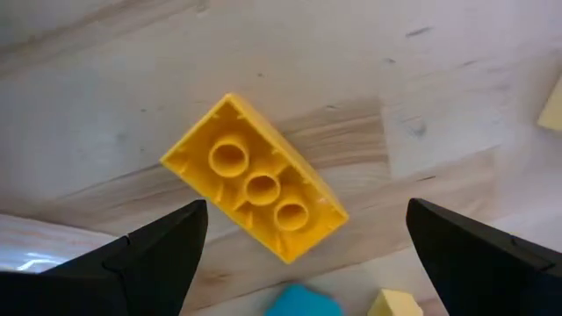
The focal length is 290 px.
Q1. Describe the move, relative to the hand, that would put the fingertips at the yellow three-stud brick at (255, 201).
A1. 20 mm left, 7 mm up, 5 mm back

